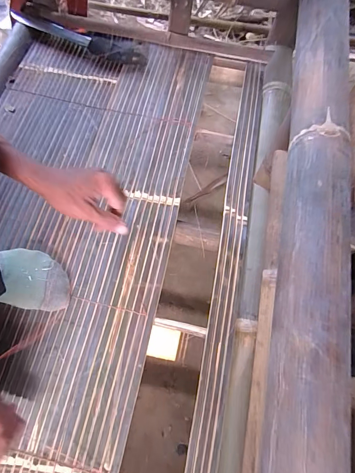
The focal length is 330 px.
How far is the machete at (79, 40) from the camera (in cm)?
79.1
